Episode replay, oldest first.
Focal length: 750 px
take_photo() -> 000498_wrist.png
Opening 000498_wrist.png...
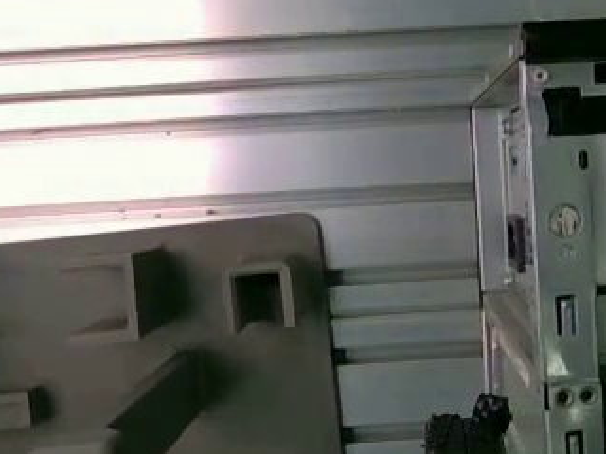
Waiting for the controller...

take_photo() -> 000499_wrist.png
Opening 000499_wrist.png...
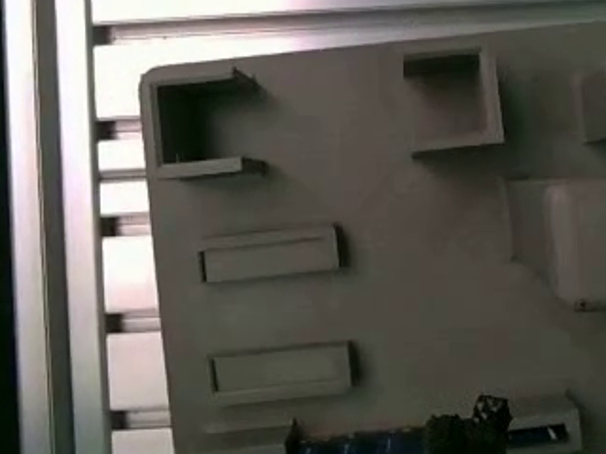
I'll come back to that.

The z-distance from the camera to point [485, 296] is 29.9 cm.
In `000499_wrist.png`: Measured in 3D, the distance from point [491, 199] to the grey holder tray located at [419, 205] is 2.9 cm.
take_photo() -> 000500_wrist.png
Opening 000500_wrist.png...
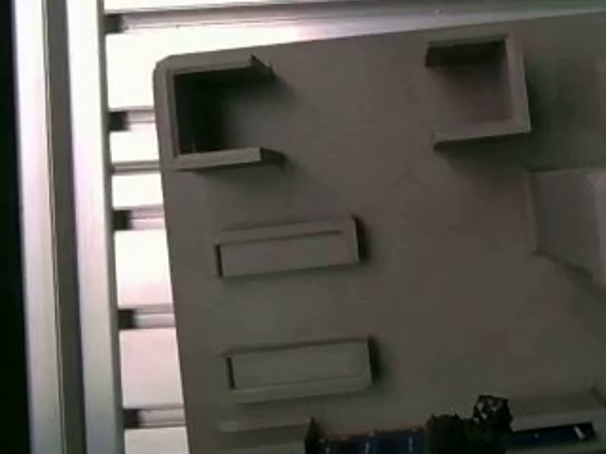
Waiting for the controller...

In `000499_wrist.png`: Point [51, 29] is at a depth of 32.3 cm.
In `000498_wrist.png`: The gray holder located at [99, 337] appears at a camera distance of 35.6 cm.
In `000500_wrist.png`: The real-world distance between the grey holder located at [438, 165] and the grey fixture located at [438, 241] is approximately 3.0 cm.
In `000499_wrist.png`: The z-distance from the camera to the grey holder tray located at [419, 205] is 30.0 cm.
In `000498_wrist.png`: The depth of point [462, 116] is 37.0 cm.
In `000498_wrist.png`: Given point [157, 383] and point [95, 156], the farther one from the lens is point [95, 156].
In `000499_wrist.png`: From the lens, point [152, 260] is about 32.1 cm away.
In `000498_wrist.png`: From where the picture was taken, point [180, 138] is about 39.0 cm away.
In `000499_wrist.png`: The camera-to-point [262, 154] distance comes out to 30.7 cm.
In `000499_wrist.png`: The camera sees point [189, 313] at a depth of 31.3 cm.
